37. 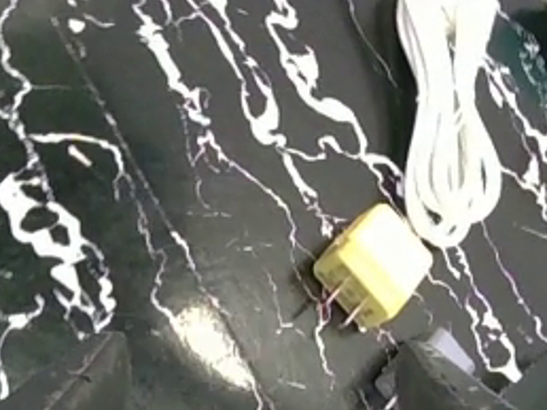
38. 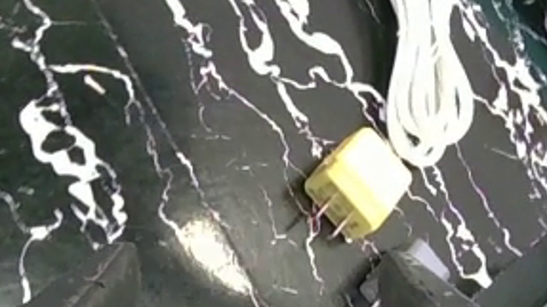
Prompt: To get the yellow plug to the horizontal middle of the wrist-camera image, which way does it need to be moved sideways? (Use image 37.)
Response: Left.

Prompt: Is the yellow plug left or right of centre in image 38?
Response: Right.

